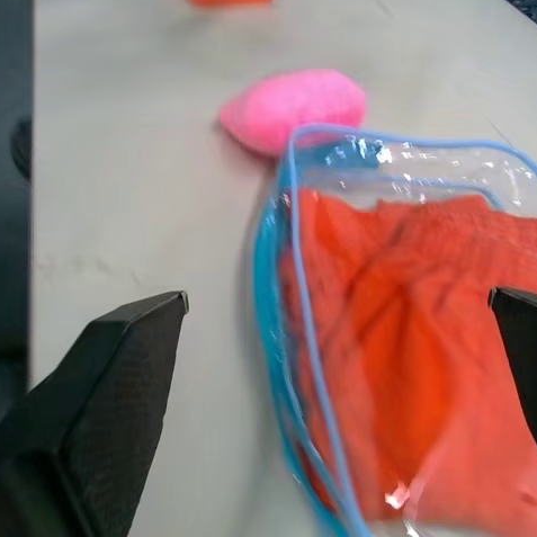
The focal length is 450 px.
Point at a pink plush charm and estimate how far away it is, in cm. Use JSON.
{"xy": [262, 117], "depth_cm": 28.1}
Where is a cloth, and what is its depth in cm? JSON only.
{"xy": [442, 452], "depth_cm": 18.5}
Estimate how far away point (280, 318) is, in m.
0.216
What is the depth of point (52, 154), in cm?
27.4
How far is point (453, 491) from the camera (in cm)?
18.0
